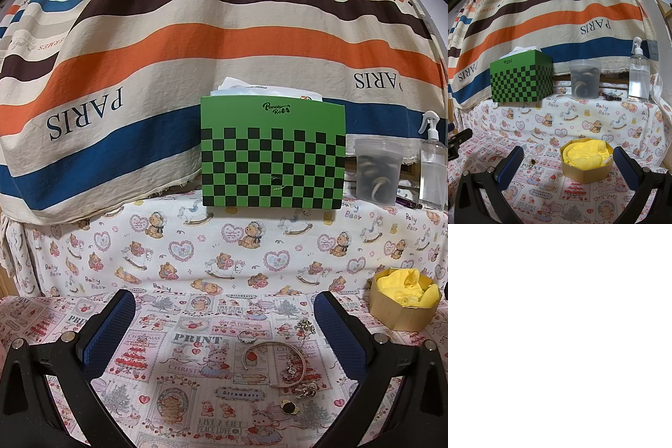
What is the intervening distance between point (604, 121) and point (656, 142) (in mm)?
209

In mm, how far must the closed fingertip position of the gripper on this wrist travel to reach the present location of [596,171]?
90

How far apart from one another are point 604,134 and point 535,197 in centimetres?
23.0

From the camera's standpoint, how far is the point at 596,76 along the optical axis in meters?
0.253

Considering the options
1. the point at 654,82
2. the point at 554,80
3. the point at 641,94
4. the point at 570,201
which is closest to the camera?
the point at 570,201

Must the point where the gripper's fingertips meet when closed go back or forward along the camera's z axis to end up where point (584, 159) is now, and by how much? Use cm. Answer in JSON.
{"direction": "forward", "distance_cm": 6.1}

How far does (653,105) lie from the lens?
205 mm

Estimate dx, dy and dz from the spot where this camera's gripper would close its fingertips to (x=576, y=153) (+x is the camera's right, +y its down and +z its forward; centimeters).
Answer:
(2.7, 5.9, 11.0)

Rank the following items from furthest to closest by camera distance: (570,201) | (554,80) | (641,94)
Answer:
(554,80)
(641,94)
(570,201)

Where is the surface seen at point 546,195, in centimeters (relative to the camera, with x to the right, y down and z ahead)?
(-2.8, 14.9, 14.5)

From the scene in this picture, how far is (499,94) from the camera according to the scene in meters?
0.283

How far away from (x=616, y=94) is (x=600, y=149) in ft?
0.663

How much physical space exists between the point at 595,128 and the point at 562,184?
164 millimetres

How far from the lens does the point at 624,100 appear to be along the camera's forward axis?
248mm

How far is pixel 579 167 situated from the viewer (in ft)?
0.569

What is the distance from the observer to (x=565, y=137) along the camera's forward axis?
0.964 ft

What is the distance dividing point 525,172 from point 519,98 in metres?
0.187

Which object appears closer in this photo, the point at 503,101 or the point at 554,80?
the point at 503,101

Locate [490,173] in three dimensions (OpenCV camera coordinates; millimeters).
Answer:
(-53, 45, 56)

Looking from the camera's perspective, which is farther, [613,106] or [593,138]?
[593,138]

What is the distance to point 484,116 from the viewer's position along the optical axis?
36.3 cm

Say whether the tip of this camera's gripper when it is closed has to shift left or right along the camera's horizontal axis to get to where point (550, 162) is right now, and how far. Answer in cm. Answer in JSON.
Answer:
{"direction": "left", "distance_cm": 3.8}

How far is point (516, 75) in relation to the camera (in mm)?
250

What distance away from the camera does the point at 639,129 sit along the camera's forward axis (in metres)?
0.234

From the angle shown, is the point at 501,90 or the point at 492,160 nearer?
the point at 492,160

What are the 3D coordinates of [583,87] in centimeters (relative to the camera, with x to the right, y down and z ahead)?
(6.1, -6.4, 26.4)

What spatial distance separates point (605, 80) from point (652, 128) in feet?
0.756
